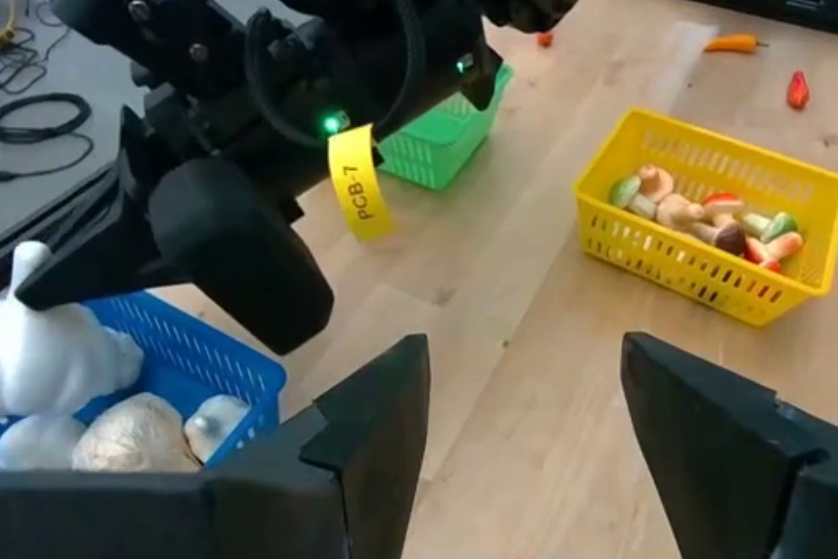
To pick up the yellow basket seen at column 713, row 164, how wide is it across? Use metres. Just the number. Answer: 0.150
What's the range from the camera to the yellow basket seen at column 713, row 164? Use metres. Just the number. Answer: 0.376
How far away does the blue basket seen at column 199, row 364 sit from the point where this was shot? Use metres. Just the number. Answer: 0.279
